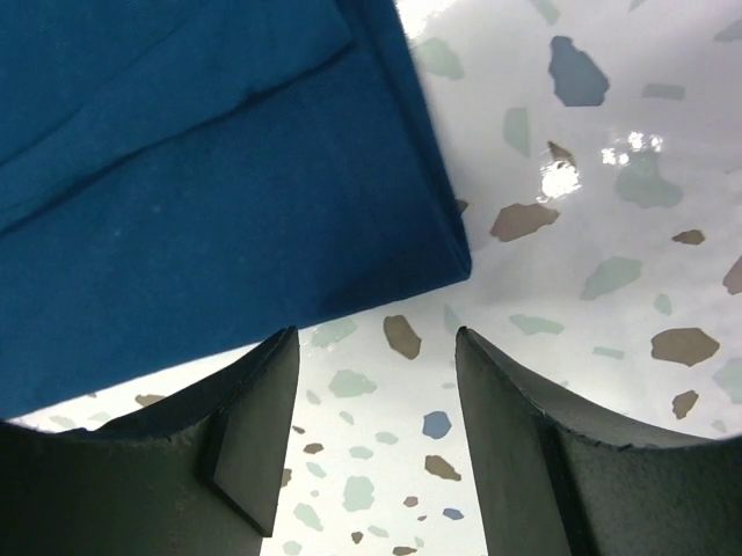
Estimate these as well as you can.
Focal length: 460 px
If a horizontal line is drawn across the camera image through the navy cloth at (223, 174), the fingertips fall below it.
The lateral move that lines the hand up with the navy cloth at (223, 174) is 52 mm to the left.
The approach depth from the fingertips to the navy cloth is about 46 mm.
